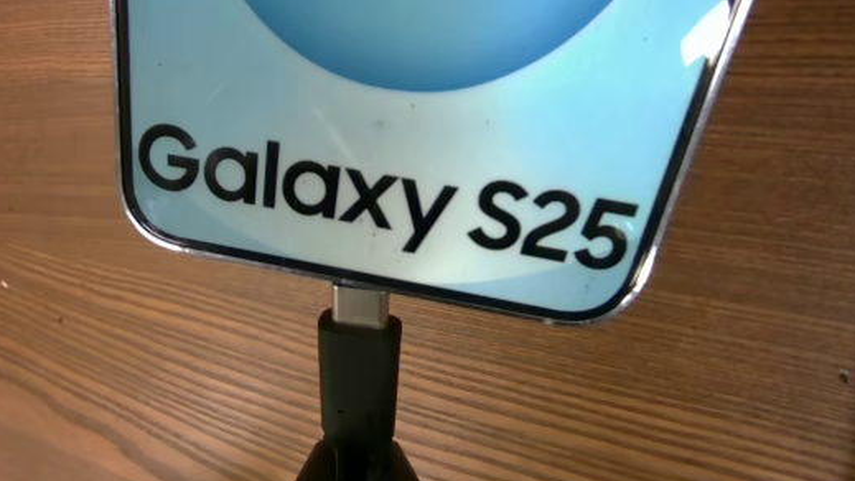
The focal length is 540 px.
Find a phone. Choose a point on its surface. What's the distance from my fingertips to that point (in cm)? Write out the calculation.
Where the fingertips would meet: at (357, 464), depth: about 9.5 cm
Phone: at (406, 132), depth: about 6.2 cm
Forward = object depth - fingertip depth = 6.2 - 9.5 = -3.3 cm
Right of the fingertips: about 0.6 cm
Down from the fingertips: about -5.1 cm
Total distance = sqrt(forward^2 + right^2 + down^2) = sqrt((-3.3)^2 + 0.6^2 + (-5.1)^2) = 6.1 cm
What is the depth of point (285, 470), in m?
0.304
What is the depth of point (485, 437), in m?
0.250
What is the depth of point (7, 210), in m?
0.390
